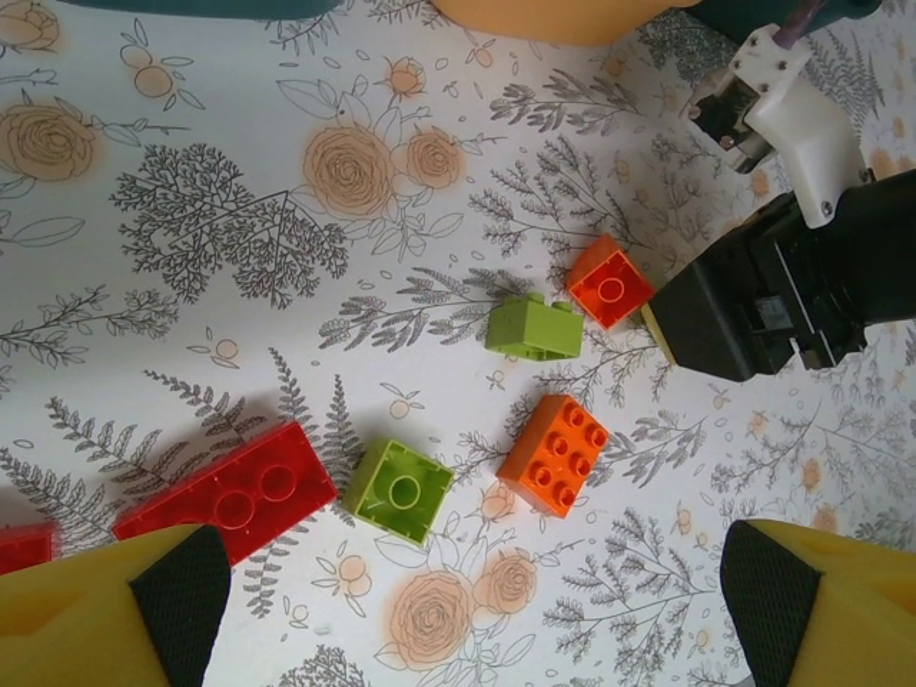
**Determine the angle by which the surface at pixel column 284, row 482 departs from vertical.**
82°

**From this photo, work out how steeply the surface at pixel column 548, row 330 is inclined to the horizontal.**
1°

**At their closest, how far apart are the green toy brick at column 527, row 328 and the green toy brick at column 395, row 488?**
5.8 centimetres

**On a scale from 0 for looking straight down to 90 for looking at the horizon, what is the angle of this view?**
29°

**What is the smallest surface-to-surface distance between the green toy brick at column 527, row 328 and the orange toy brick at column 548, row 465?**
1.7 centimetres

